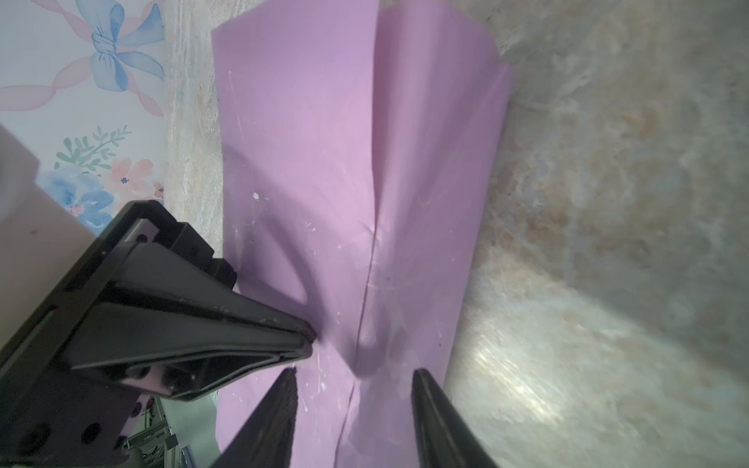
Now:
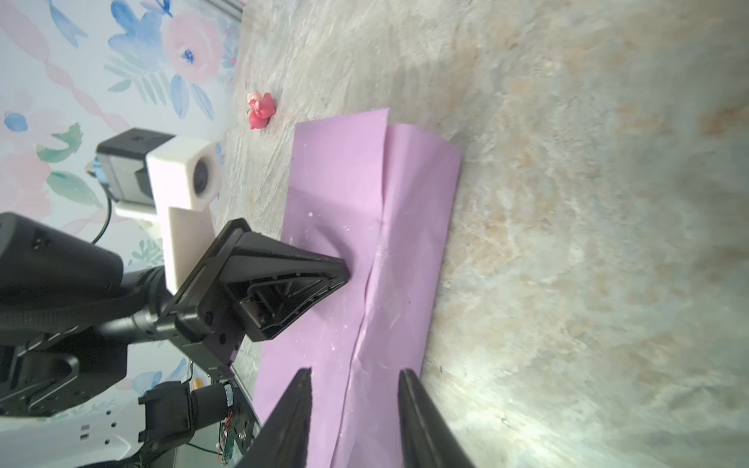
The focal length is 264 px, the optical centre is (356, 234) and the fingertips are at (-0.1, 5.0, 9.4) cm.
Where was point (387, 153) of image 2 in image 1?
[382, 81]
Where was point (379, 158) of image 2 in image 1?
[368, 95]
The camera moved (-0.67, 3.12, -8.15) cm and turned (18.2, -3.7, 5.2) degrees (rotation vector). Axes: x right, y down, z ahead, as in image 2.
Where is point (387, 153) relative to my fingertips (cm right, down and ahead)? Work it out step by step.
Match in image 1: (382, 81)
Lens distortion: small
Corrected for the turn = (382, 81) rotated by (-18.2, 3.7, -5.2) degrees = (386, 176)
Shift in y = 176 − 153 = 23 px
Pixels from centre = 176 − 234 = -58 px
Depth = (focal length × move down − pixels from centre × move ahead) ÷ shift = (264 × 3.12 − (-58) × (-8.15)) ÷ 23 = (823.68 − 472.7) ÷ 23 = 350.98 ÷ 23 = 15.3 cm
Right of the camera ≈ 1.8 cm
Down from the camera ≈ -4.4 cm
From the fingertips = (right, down, depth) − fingertips = (1.8, -4.4, 15.3) − (-0.1, 5.0, 9.4) = (1.9, -9.4, 5.9) cm
Between the fingers? no
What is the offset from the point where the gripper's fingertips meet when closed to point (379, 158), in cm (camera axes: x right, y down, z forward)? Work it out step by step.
Match in image 1: (368, 95)
Lens distortion: small
Corrected for the turn = (368, 95) rotated by (-18.2, 3.7, -5.2) degrees = (375, 188)
Shift in y = 188 − 158 = 30 px
Pixels from centre = 188 − 234 = -46 px
Depth = (focal length × move down − pixels from centre × move ahead) ÷ shift = (264 × 3.12 − (-46) × (-8.15)) ÷ 30 = (823.68 − 374.9) ÷ 30 = 448.78 ÷ 30 = 15.0 cm
Right of the camera ≈ 1.4 cm
Down from the camera ≈ -4.0 cm
From the fingertips = (right, down, depth) − fingertips = (1.4, -4.0, 15.0) − (-0.1, 5.0, 9.4) = (1.5, -9.0, 5.6) cm
Between the fingers? no
